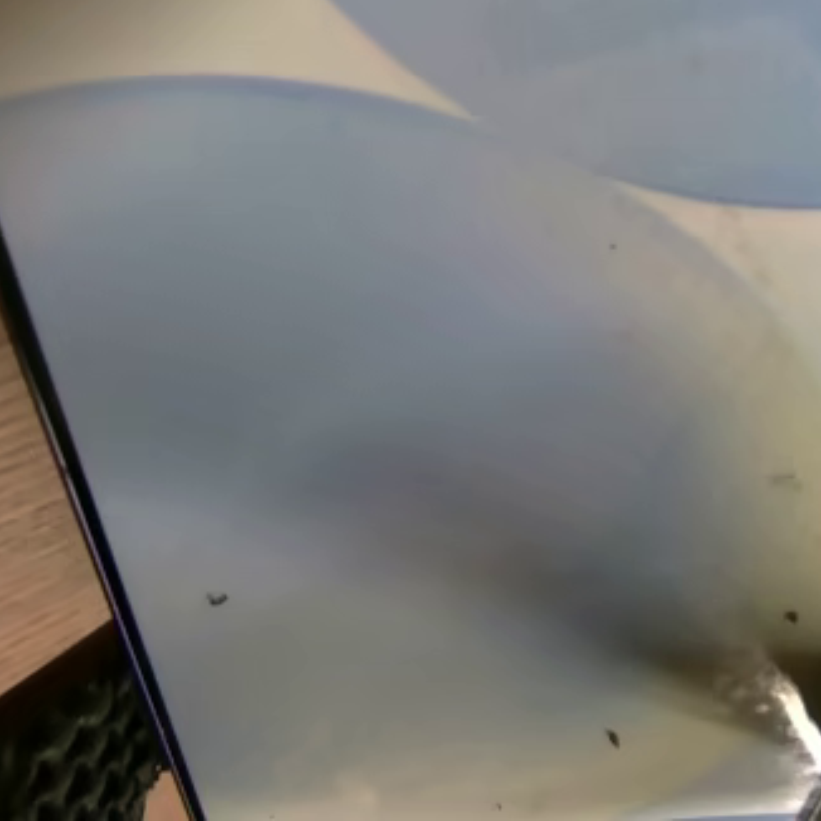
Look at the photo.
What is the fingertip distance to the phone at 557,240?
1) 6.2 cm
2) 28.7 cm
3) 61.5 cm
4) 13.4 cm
1)
